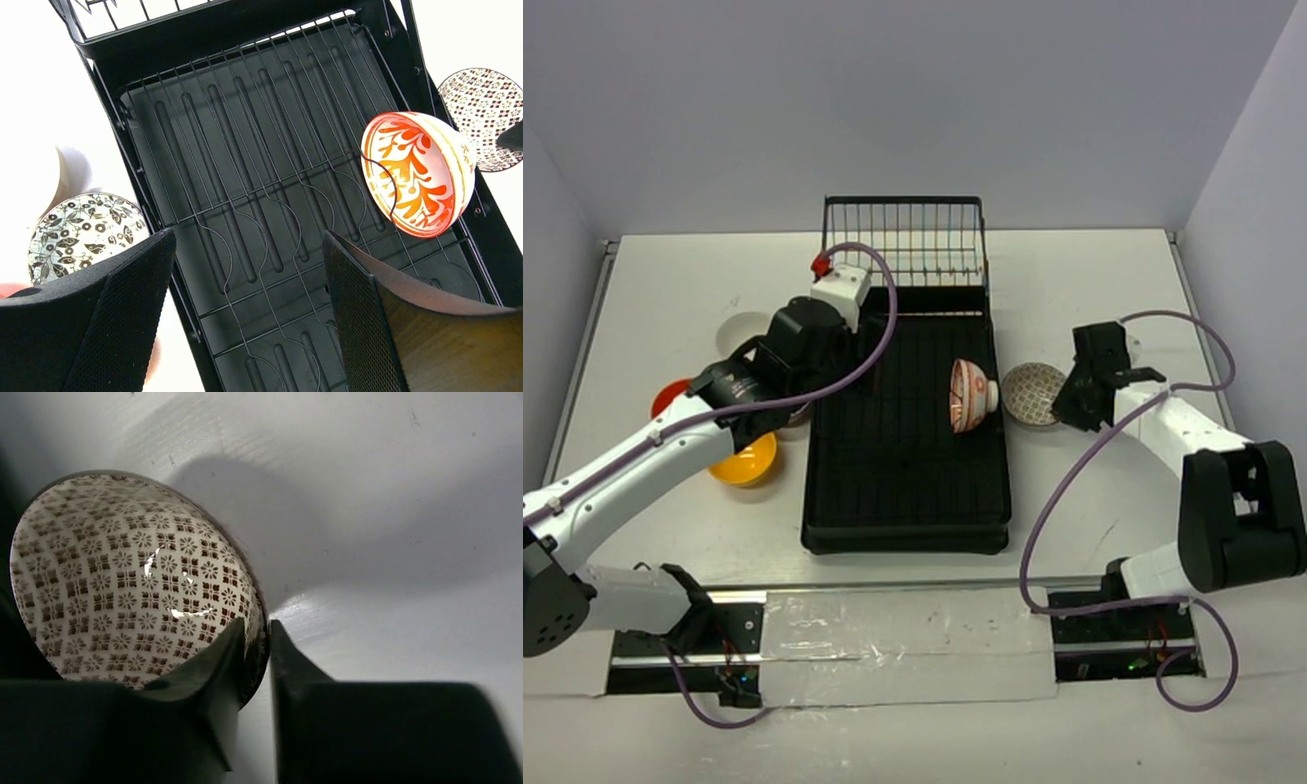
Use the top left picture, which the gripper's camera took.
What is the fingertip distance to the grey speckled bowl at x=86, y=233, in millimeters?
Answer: The separation between the fingertips and the grey speckled bowl at x=86, y=233 measures 259 millimeters.
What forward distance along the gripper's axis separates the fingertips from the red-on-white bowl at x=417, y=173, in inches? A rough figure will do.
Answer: Moving straight along its axis, the tool tip reaches the level of the red-on-white bowl at x=417, y=173 after 5 inches.
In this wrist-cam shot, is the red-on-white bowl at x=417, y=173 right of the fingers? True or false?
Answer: True.
